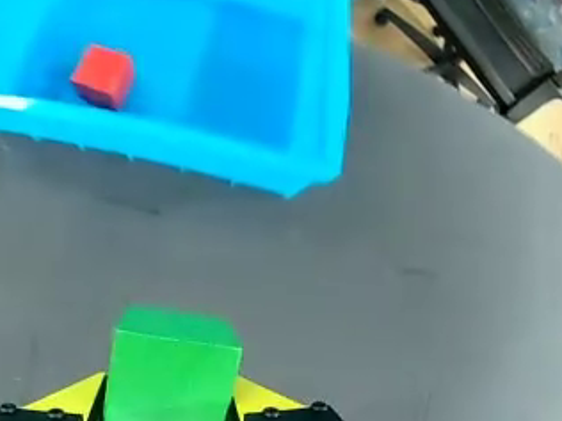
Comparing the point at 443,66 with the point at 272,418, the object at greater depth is the point at 443,66.
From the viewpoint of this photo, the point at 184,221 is 22.9 cm away.
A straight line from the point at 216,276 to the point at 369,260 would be 10.9 cm long.
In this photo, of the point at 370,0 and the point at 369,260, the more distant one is the point at 370,0.
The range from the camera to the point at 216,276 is 22.9 cm.
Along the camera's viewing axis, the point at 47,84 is 21.7 cm out.
